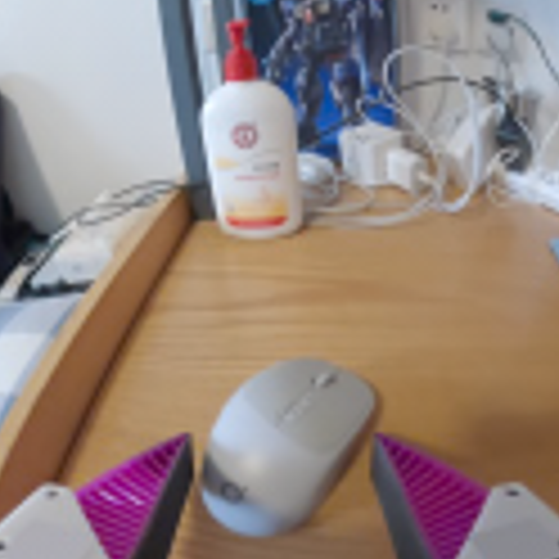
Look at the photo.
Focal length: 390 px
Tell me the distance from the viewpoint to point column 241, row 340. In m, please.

The z-distance from the camera to point column 241, row 340 is 0.279 meters.

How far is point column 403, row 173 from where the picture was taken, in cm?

From the viewpoint of this photo, point column 403, row 173 is 42.4 centimeters away.

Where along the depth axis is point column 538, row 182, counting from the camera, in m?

Point column 538, row 182 appears at a camera distance of 0.388 meters.

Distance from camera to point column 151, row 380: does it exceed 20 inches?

no

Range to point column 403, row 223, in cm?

The distance from the camera to point column 403, row 223 is 38.8 centimeters.

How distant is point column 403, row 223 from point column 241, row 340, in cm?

Straight-line distance, point column 241, row 340 to point column 403, row 223: 21.4 centimeters.

